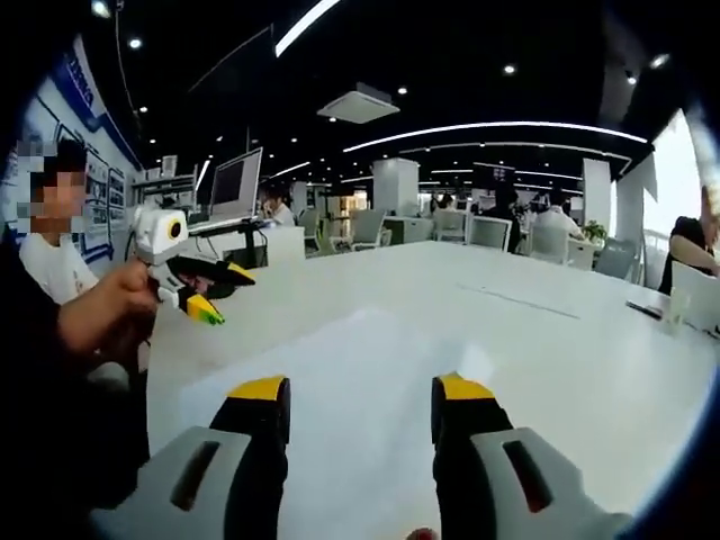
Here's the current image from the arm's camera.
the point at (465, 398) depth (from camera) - 2.9in.
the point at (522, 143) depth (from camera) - 143.8in.
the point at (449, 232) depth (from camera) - 135.2in.
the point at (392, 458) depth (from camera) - 5.0in.
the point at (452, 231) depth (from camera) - 135.0in.
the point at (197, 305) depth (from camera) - 8.9in.
